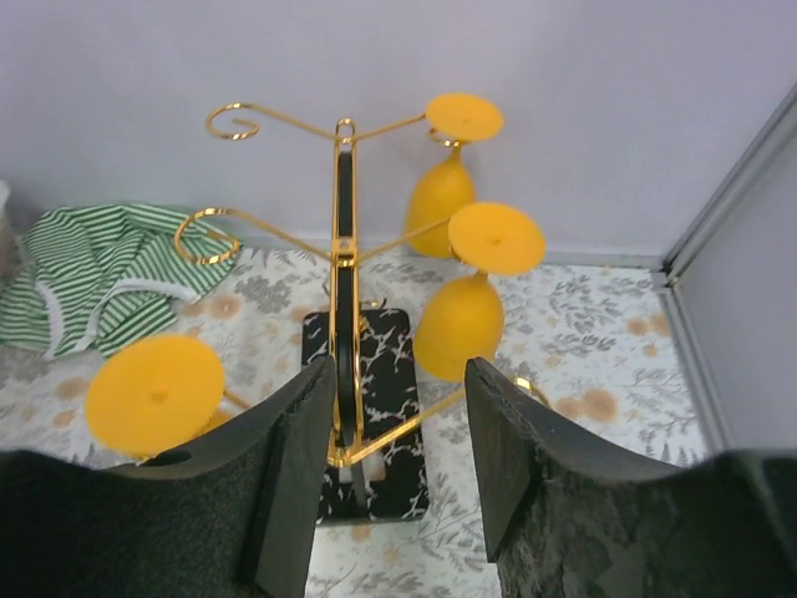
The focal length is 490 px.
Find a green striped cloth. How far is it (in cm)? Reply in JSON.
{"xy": [101, 280], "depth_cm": 65.1}
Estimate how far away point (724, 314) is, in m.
0.658
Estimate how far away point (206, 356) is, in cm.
29.0
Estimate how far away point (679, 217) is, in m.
0.700
